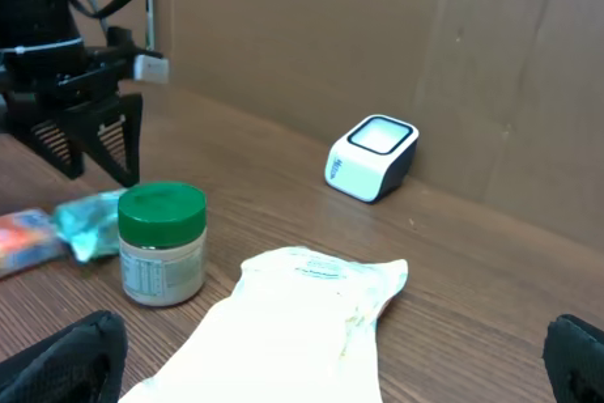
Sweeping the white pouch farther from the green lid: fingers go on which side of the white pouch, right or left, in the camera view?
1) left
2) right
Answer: 1
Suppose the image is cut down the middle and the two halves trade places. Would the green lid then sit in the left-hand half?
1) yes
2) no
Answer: 2
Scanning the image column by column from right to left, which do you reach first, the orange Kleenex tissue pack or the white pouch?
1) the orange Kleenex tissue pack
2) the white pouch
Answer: 2
